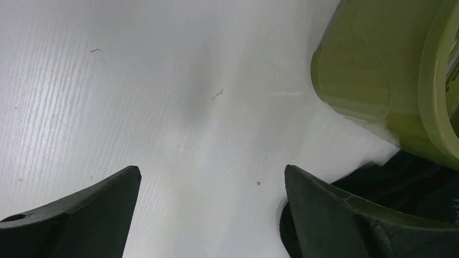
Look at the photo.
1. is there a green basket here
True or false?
true
